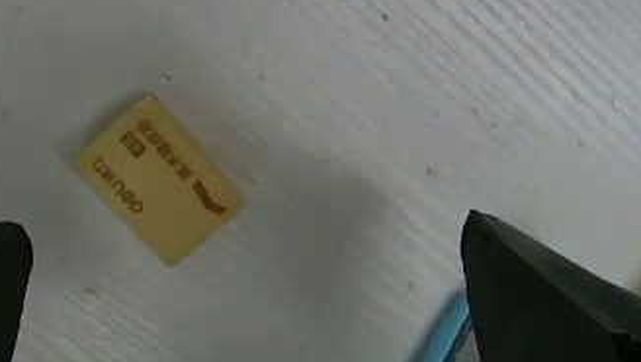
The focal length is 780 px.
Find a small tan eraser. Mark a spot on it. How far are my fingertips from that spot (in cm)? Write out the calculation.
Where the fingertips would meet: pixel (244, 236), depth ≈ 14.9 cm
Small tan eraser: pixel (143, 165), depth ≈ 16.5 cm
Forward = object depth − fingertip depth = 16.5 − 14.9 = 1.6 cm
Right of the fingertips ≈ -2.2 cm
Down from the fingertips ≈ -1.3 cm
Distance = √(forward² + right² + down²) = √(1.6² + (-2.2)² + (-1.3)²) = 3.0 cm
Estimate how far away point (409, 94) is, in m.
0.18
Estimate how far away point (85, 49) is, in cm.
17.2
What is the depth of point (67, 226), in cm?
17.8
